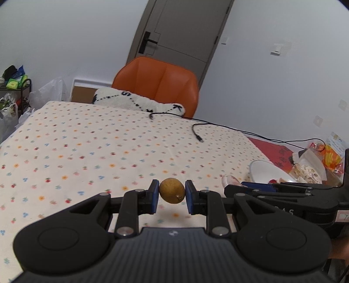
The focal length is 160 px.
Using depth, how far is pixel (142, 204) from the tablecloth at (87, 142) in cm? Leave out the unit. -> 22.2
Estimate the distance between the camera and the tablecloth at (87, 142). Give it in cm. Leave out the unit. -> 26.9
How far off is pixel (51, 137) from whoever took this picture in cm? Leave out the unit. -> 23.6
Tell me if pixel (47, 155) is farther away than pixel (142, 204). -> yes
